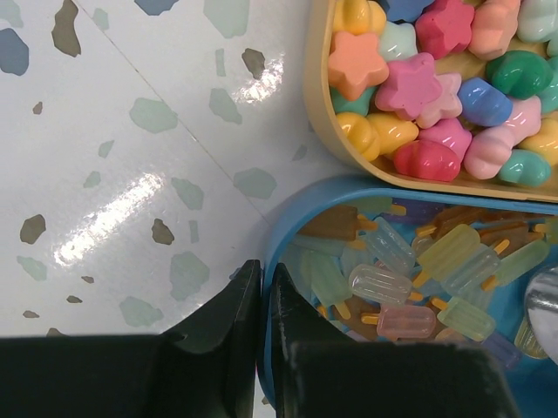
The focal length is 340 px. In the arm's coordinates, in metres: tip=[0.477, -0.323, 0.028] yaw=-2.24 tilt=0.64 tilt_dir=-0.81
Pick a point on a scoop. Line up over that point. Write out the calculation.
Scoop: pixel (541, 295)
Spot straight below the gripper: (264, 259)
Error right in the picture ≈ 0.129 m
Error up in the picture ≈ -0.016 m
Picture right, in the arm's axes = (cos(yaw), sin(yaw)) = (cos(-2.24), sin(-2.24)) = (-0.620, -0.784)
Picture up, in the arm's axes = (-sin(yaw), cos(yaw)) = (0.784, -0.620)
Move = error right × picture right + error up × picture up = 0.129 × (-0.620, -0.784) + (-0.016) × (0.784, -0.620) = (-0.093, -0.091) m
New position = tip + move = (0.477, -0.323) + (-0.093, -0.091) = (0.384, -0.414) m
Length of the move = √((-0.093)² + (-0.091)²) = 0.130 m
Lined up before moving (within 0.02 m)? 0.130 ≥ 0.02, so no
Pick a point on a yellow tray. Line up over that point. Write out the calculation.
Yellow tray: pixel (464, 63)
Spot straight below the gripper: (264, 259)
Error right in the picture ≈ 0.083 m
Error up in the picture ≈ 0.087 m
Picture right, in the arm's axes = (cos(yaw), sin(yaw)) = (cos(-2.24), sin(-2.24)) = (-0.620, -0.784)
Picture up, in the arm's axes = (-sin(yaw), cos(yaw)) = (0.784, -0.620)
Move = error right × picture right + error up × picture up = 0.083 × (-0.620, -0.784) + 0.087 × (0.784, -0.620) = (0.017, -0.119) m
New position = tip + move = (0.477, -0.323) + (0.017, -0.119) = (0.494, -0.442) m
Length of the move = √(0.017² + (-0.119)²) = 0.120 m
Lined up before moving (within 0.02 m)? 0.120 ≥ 0.02, so no
